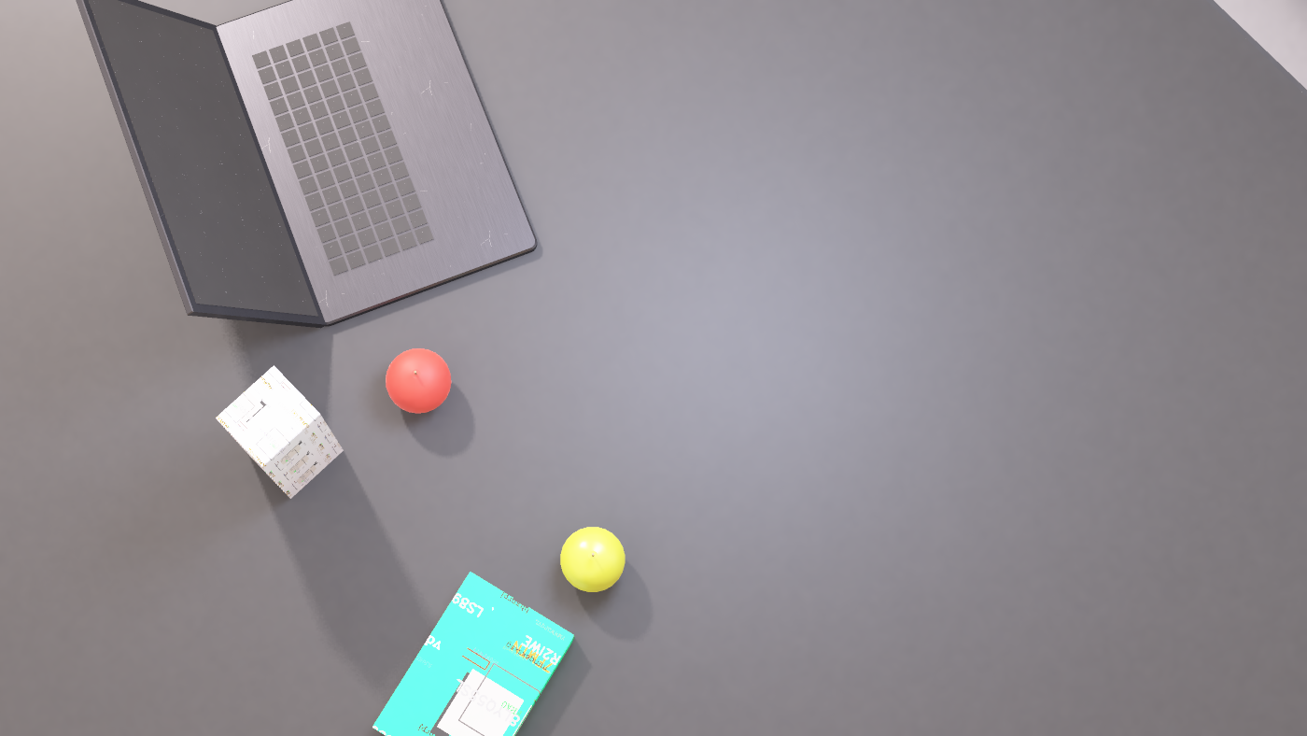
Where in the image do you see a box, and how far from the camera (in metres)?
(281, 431), 1.772 metres

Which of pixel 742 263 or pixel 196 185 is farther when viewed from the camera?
pixel 742 263

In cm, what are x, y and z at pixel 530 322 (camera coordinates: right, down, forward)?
(-12.9, -4.8, 199.3)

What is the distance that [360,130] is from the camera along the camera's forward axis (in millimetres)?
2022

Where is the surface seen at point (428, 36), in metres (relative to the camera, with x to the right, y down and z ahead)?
(-0.244, -0.358, 2.050)

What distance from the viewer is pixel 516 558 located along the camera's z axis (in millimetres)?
1936

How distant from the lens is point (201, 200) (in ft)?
6.125

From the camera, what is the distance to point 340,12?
2.053 metres

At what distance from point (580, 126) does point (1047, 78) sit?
1.693 ft

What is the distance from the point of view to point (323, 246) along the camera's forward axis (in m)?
1.990

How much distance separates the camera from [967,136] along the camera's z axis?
2060mm

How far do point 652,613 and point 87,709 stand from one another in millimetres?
570

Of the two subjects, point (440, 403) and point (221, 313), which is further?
point (440, 403)

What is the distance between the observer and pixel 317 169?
2010mm

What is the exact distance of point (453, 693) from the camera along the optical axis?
1.875 m

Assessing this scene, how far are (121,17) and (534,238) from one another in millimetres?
470

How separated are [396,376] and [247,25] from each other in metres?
0.437
